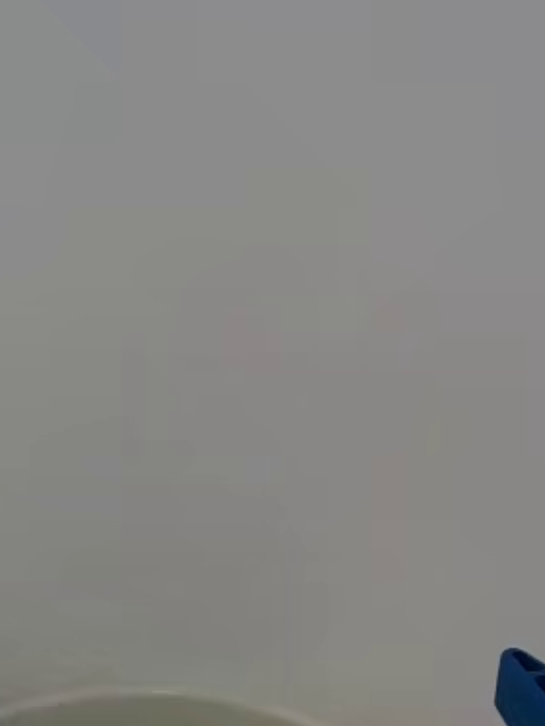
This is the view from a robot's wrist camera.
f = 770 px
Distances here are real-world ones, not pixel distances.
The distance from pixel (485, 137) to pixel (479, 18) is five centimetres.
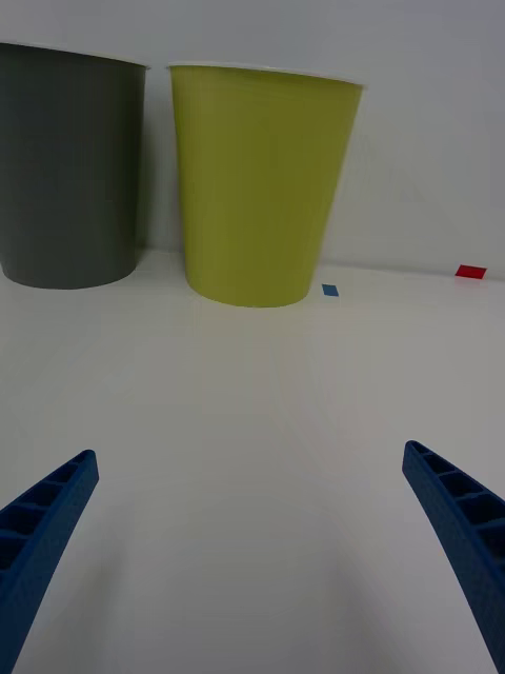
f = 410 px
The distance from pixel (239, 334) to pixel (483, 220) is forty-four centimetres.
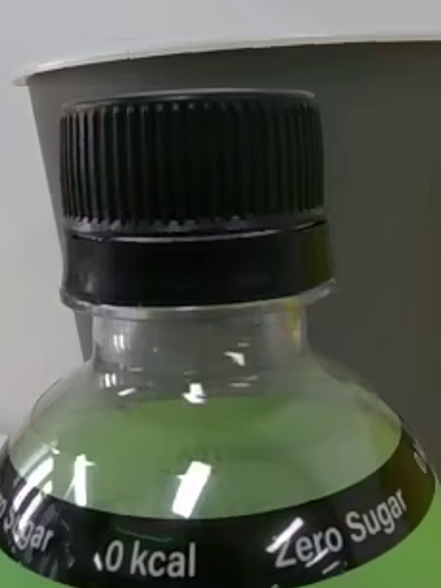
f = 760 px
The distance from pixel (313, 90) to pixel (177, 565) is fifteen centimetres.
